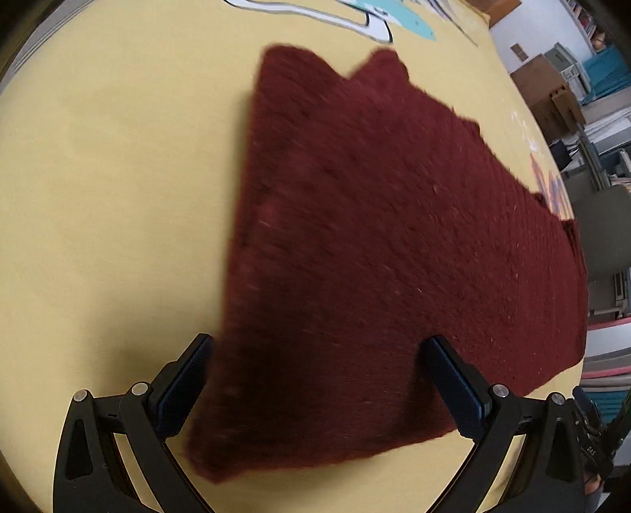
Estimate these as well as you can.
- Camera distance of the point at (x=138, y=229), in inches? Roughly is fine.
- 3 in
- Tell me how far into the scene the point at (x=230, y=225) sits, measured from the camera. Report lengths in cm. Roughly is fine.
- 10 cm
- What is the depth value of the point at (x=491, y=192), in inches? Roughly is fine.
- 6 in
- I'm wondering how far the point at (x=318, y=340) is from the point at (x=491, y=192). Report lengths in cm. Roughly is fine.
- 16 cm
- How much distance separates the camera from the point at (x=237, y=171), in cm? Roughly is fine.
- 11 cm
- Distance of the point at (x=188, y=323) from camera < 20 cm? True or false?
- true
